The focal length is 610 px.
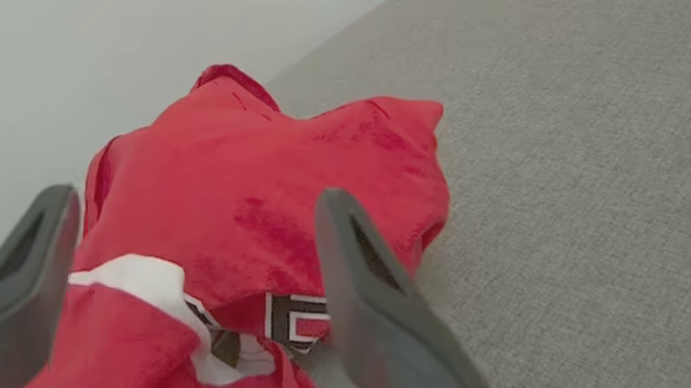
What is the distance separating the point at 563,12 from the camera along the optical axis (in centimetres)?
43.2

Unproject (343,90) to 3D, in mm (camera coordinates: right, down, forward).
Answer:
(-3, -73, 432)

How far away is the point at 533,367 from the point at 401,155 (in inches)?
3.26

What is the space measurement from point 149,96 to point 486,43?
411mm

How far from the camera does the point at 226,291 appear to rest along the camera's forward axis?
0.168 metres

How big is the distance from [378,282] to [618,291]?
6.84 inches

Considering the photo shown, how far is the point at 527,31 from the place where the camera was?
0.427m

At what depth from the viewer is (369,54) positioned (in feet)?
1.560

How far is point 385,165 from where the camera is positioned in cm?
21.5

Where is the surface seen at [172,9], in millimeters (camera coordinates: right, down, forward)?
(-203, -220, 679)

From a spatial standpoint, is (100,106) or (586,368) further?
(100,106)

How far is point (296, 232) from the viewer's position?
182 mm

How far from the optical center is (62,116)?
0.610m

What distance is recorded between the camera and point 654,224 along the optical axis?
0.850 ft

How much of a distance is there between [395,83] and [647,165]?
0.565ft

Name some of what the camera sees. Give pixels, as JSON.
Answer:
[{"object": "clothing", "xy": [268, 168]}]

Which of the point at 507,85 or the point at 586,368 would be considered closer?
the point at 586,368

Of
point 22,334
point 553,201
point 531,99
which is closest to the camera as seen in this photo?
point 22,334
